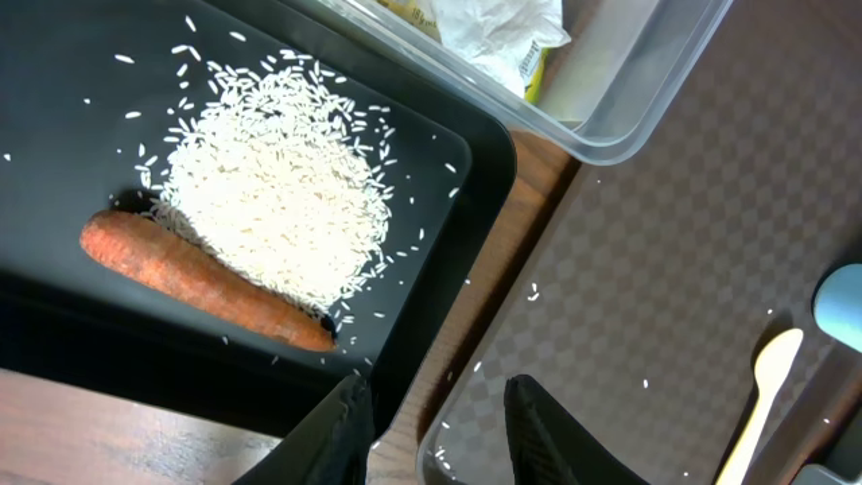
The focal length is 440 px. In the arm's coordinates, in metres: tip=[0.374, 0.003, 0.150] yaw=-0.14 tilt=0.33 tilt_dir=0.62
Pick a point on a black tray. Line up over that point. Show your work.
Black tray: pixel (97, 334)
Where the gripper would land: (365, 241)
Error right in the picture ≈ -0.137 m
Error up in the picture ≈ -0.041 m
Picture right, in the arm's axes = (cos(yaw), sin(yaw)) = (cos(-0.14), sin(-0.14)) = (0.990, -0.140)
Picture up, in the arm's axes = (-sin(yaw), cos(yaw)) = (0.140, 0.990)
Move = error right · picture right + error up · picture up = -0.137 · (0.990, -0.140) + (-0.041) · (0.140, 0.990) = (-0.141, -0.021) m
Goal = tip + move = (0.374, 0.003) + (-0.141, -0.021) = (0.233, -0.018) m
Distance to move = √((-0.141)² + (-0.021)²) = 0.143 m
Lined up already (within 0.02 m)? 0.143 ≥ 0.02, so no
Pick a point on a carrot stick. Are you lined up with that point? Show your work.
Carrot stick: pixel (129, 244)
Where the gripper would land: (365, 241)
Error right in the picture ≈ -0.106 m
Error up in the picture ≈ 0.009 m
Picture right, in the arm's axes = (cos(yaw), sin(yaw)) = (cos(-0.14), sin(-0.14)) = (0.990, -0.140)
Picture up, in the arm's axes = (-sin(yaw), cos(yaw)) = (0.140, 0.990)
Move = error right · picture right + error up · picture up = -0.106 · (0.990, -0.140) + 0.009 · (0.140, 0.990) = (-0.104, 0.024) m
Goal = tip + move = (0.374, 0.003) + (-0.104, 0.024) = (0.270, 0.027) m
Distance to move = √((-0.104)² + 0.024²) = 0.107 m
Lined up (within 0.02 m)? 0.107 ≥ 0.02, so no
